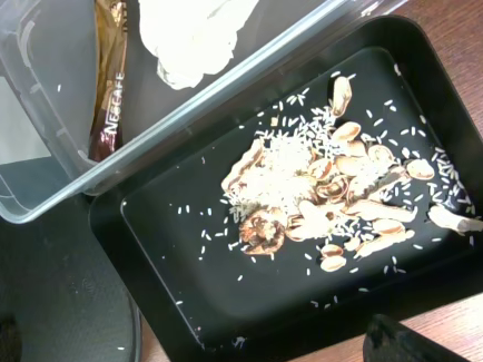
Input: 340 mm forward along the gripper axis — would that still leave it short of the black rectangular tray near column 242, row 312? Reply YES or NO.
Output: NO.
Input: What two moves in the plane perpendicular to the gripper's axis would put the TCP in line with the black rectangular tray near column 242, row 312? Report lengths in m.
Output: right by 0.045; down by 0.155
